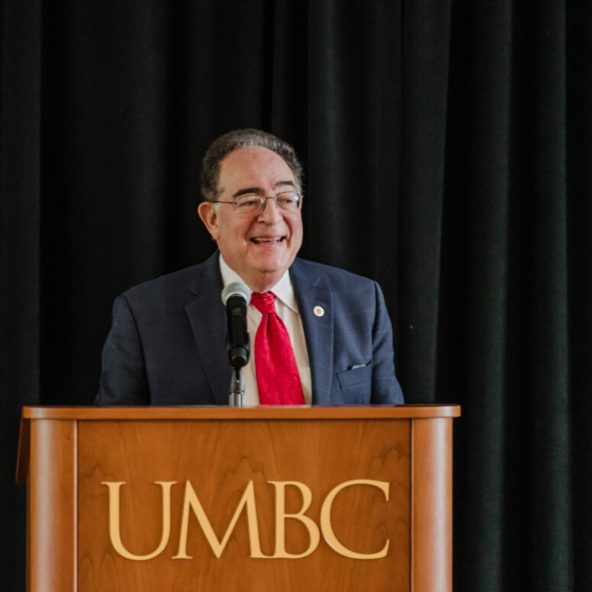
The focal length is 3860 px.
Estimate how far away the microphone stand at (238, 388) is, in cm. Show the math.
Edges: (238, 369), (236, 407)
Real span parallel to the image plane ≈ 6.1 cm
Apparent span = √((238 - 236)² + (407 - 369)²) = 38 px
Depth = focal length · real span / apparent span = 3860 · 6.1 / 38 = 619.6 cm
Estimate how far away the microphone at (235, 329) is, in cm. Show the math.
Edges: (236, 281), (236, 368)
Real span parallel to the image plane ≈ 13.8 cm
Apparent span = 368 - 281 = 87 px
Depth = focal length · real span / apparent span = 3860 · 13.8 / 87 = 612.3 cm
